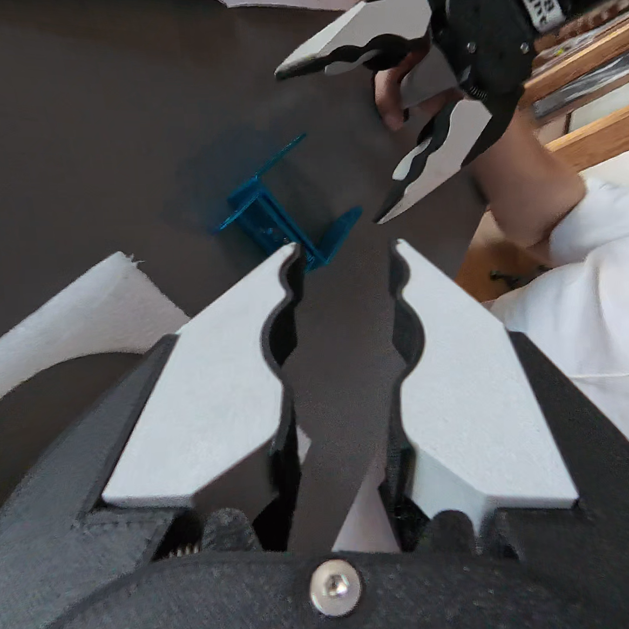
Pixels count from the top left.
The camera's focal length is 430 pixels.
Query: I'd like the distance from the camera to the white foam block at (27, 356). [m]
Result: roughly 0.140m
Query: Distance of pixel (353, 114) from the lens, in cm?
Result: roughly 31.9cm
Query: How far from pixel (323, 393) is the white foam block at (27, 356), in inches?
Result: roughly 5.3in
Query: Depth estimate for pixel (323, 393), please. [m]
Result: roughly 0.233m
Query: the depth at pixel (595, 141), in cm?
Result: roughly 203.6cm
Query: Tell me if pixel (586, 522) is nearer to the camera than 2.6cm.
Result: no
